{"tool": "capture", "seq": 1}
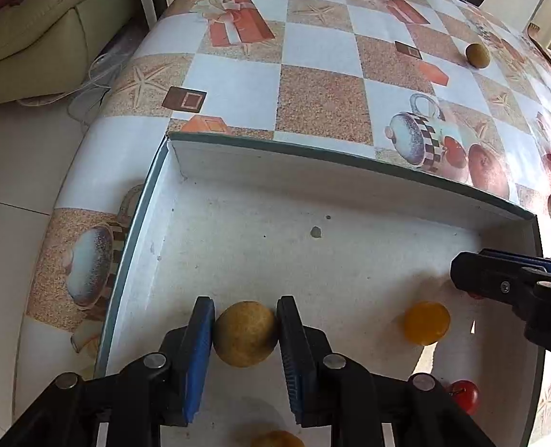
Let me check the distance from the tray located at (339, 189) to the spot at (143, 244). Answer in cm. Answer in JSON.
{"value_cm": 9.5}
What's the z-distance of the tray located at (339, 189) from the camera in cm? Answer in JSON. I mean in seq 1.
{"value_cm": 14.3}
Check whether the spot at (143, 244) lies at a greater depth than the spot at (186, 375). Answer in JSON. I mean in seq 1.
{"value": true}
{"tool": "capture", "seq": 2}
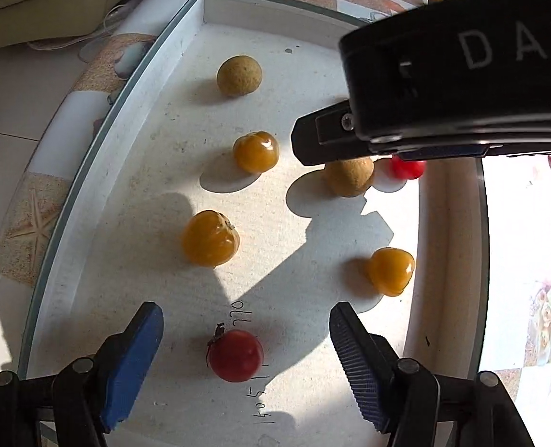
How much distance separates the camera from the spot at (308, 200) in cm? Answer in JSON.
{"value_cm": 15.6}
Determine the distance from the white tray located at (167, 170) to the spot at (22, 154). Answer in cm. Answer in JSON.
{"value_cm": 95.7}
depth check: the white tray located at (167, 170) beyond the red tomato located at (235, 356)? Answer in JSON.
{"value": true}
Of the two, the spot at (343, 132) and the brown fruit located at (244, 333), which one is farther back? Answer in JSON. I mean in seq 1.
{"value": "spot at (343, 132)"}
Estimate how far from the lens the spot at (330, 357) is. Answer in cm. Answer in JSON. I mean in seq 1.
{"value_cm": 8.0}
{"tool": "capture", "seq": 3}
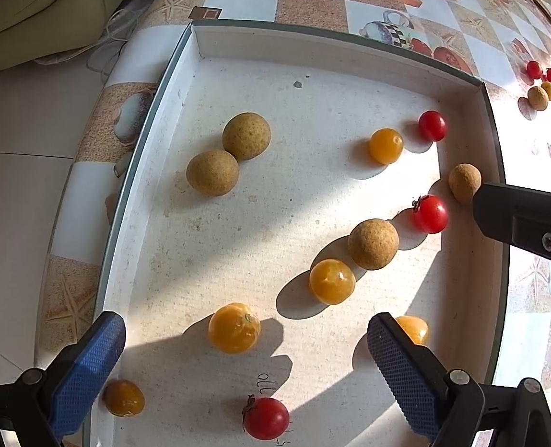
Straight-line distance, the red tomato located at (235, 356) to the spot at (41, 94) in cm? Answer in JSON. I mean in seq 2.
{"value_cm": 119.4}
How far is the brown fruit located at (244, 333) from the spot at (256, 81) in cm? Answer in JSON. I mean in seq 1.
{"value_cm": 15.9}
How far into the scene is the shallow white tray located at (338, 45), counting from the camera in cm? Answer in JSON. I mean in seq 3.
{"value_cm": 16.5}
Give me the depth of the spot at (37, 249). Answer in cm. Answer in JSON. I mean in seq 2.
{"value_cm": 12.3}
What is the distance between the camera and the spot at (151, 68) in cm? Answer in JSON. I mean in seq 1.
{"value_cm": 17.9}
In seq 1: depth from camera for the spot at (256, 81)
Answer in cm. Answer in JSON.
{"value_cm": 18.4}
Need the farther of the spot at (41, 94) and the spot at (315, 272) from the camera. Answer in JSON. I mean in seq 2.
{"value": "spot at (41, 94)"}
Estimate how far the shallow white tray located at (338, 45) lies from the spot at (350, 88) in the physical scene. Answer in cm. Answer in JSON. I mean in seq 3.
{"value_cm": 3.1}
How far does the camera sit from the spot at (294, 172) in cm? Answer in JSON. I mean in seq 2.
{"value_cm": 16.0}
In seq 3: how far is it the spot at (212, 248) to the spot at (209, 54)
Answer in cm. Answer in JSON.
{"value_cm": 13.9}
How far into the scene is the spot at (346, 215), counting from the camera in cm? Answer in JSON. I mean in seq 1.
{"value_cm": 14.9}
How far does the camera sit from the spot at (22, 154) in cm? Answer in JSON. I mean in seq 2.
{"value_cm": 68.8}
